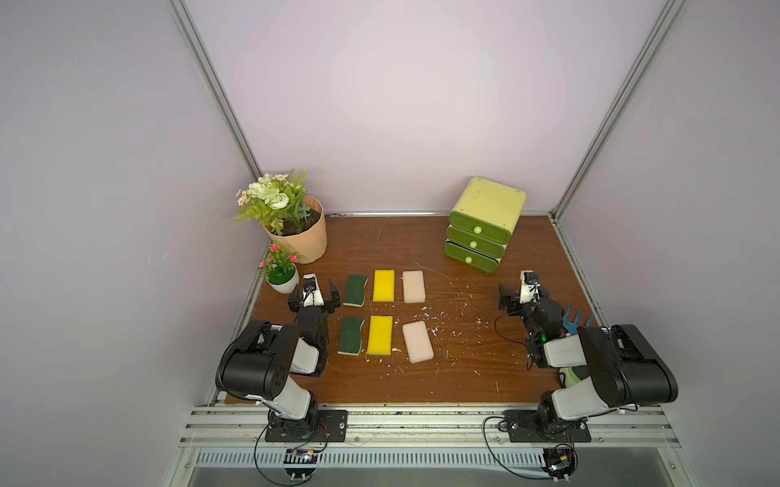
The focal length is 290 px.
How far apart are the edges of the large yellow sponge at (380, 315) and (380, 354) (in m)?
0.115
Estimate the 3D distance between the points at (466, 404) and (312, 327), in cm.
46.3
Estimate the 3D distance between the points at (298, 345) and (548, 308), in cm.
57.7
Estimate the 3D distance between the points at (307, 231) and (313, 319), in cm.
34.3
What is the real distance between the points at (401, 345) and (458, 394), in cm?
20.4
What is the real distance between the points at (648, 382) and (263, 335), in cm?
63.5
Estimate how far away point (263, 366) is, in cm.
46.0
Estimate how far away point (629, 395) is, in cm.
43.7
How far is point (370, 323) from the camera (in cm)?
92.1
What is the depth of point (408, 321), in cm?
93.4
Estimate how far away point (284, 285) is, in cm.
94.6
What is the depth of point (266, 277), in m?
0.941
